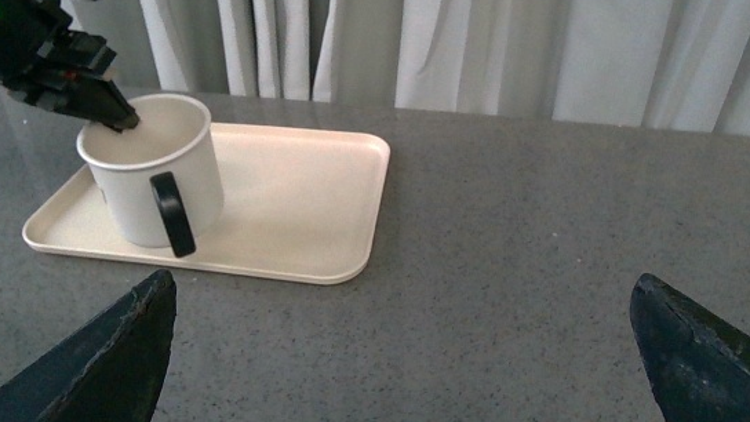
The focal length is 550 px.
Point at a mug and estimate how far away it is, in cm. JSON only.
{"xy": [155, 171], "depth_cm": 40.2}
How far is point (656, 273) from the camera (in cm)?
43.5
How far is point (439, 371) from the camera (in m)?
0.360
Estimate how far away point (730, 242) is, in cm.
46.7
